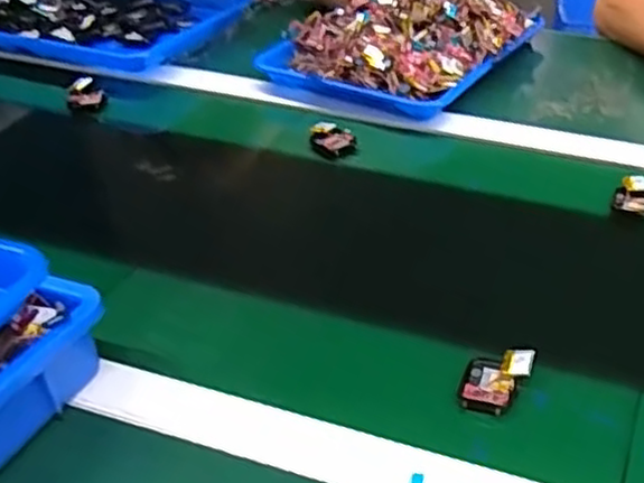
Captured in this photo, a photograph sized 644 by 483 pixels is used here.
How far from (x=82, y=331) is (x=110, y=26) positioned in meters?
0.588

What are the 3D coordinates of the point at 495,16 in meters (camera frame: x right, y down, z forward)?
(0.205, -0.265, 0.890)

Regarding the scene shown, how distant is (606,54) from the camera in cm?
90.7

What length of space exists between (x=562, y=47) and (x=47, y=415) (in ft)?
2.377

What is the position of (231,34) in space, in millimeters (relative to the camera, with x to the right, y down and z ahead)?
(-108, -265, 1036)

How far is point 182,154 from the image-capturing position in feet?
3.977

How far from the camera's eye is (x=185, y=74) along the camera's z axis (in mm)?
949

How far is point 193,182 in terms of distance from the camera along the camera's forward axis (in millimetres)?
1262

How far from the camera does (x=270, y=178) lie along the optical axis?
1220mm

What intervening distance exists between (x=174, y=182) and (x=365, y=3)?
478 mm

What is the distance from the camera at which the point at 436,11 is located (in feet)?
2.856

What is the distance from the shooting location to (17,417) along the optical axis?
0.491 m

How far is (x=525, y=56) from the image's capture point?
968mm

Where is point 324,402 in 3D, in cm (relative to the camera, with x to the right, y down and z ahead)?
(0.4, 12.2, 58.8)

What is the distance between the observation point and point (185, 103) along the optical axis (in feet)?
3.231

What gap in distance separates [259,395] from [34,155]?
0.879m
